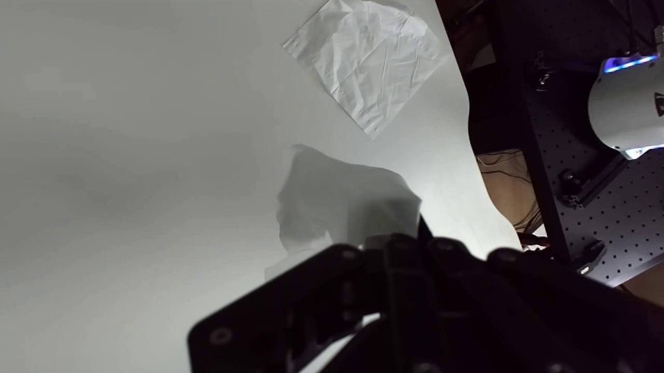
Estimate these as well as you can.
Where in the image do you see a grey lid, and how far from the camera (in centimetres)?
no grey lid in view
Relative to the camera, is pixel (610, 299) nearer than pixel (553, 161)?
yep
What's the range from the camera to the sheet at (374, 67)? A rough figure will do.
approx. 63 centimeters
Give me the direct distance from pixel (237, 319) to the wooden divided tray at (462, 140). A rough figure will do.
no wooden divided tray in this image
